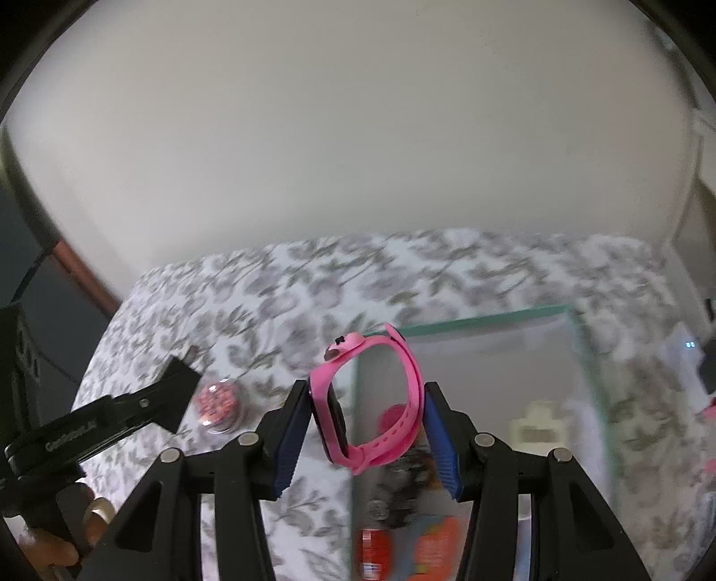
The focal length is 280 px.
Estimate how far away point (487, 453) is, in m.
0.070
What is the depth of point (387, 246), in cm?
39.6
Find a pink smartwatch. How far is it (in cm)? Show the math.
Position in the image: (391, 444)
Opposite edges: (314, 417), (422, 381)
Size in the image = sqrt((422 - 314)^2 + (417 - 381)^2) = 114 px
True size: about 4.8 cm
Depth = focal length * true size / size in the image = 280 * 4.8 / 114 = 11.8 cm
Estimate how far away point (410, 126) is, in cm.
29.9
